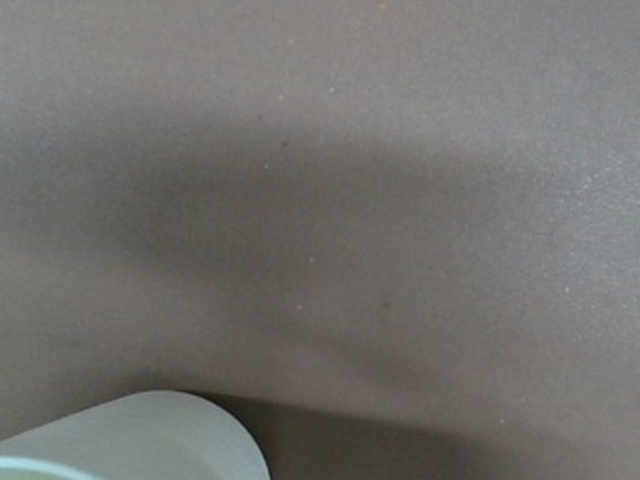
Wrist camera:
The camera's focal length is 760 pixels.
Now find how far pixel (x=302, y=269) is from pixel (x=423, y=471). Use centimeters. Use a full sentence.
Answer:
Pixel (x=423, y=471) and pixel (x=302, y=269) are 6.2 centimeters apart.
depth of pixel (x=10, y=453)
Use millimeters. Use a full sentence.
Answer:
From the viewpoint of this photo, pixel (x=10, y=453) is 127 millimeters away.
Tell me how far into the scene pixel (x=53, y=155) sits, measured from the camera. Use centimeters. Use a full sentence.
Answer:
The range from the camera to pixel (x=53, y=155) is 20.8 centimeters.
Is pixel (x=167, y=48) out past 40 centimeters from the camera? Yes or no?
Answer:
no
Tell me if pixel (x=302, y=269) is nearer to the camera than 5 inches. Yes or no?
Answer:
no
